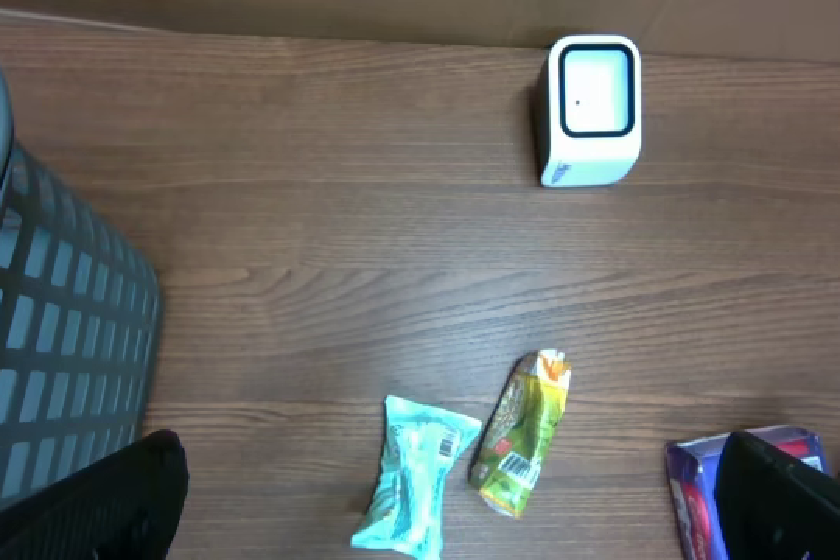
Next: overall length of the green snack packet located at <511, 459>. In centimeters, please. Use a full sentence.
=> The length of the green snack packet located at <511, 459> is about 13.9 cm.
From the camera, how far is the green snack packet located at <511, 459> in centimeters? Use a full sentence.
=> In this image, the depth of the green snack packet located at <511, 459> is roughly 40.9 cm.
Give me the range from the camera to the purple-red packet located at <691, 456>. In centimeters, please. Use a full sentence.
=> Measured from the camera, the purple-red packet located at <691, 456> is 43.4 cm away.
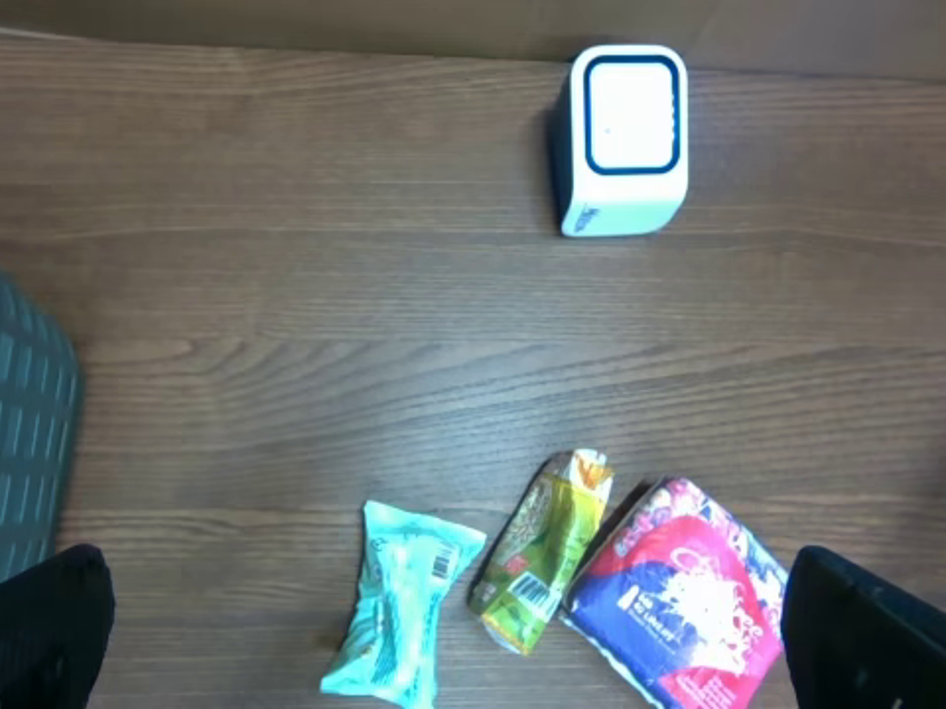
Next: overall length of the green-yellow packet located at <554, 524>. In centimeters, please. Use a full sentence.
=> The length of the green-yellow packet located at <554, 524> is about 13.6 cm.
From the camera, how far is the green-yellow packet located at <554, 524> in centimeters? Use a full sentence.
=> In this image, the depth of the green-yellow packet located at <554, 524> is roughly 42.3 cm.
Give me the range from the camera to the teal packet located at <422, 550>. In centimeters, please. Use a full sentence.
=> Measured from the camera, the teal packet located at <422, 550> is 43.1 cm away.
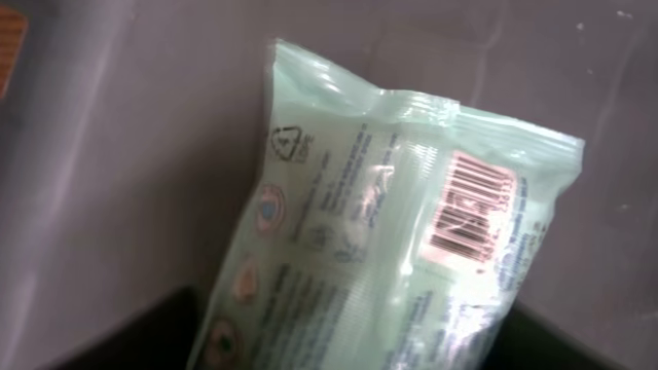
Next: overall length of the barcode. In centimeters, please. Use a full sentence.
=> The length of the barcode is about 2.2 cm.
From the camera, how far is the barcode in centimeters? Use a full sentence.
=> In this image, the depth of the barcode is roughly 7.2 cm.
Give me the range from the camera to the teal packet. In centimeters, please. Use a full sentence.
=> Measured from the camera, the teal packet is 7.0 cm away.
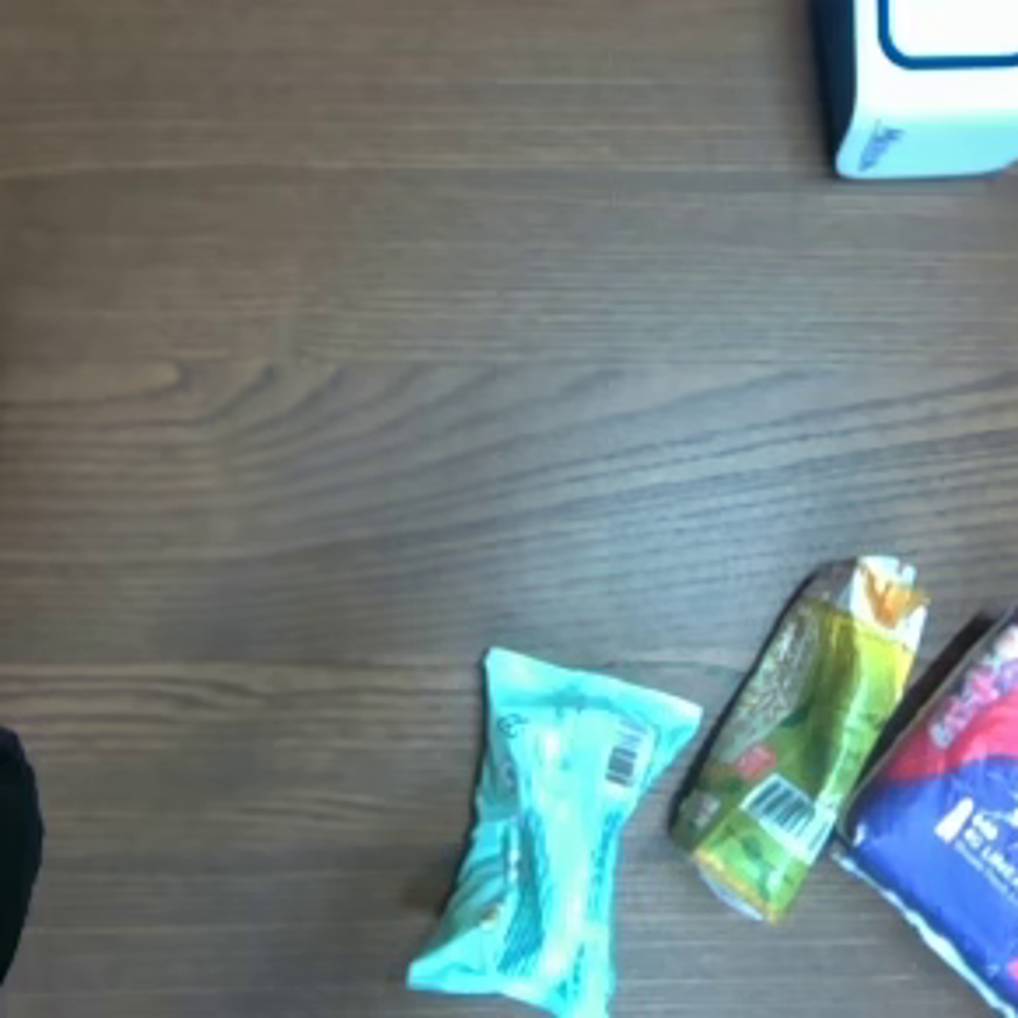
From the camera, how far is the green-yellow packet located at <823, 690> in centimeters? Use a full sentence.
=> In this image, the depth of the green-yellow packet located at <823, 690> is roughly 42.3 cm.
Give me the range from the camera to the teal packet located at <589, 736>. In centimeters, please. Use a full sentence.
=> Measured from the camera, the teal packet located at <589, 736> is 43.1 cm away.
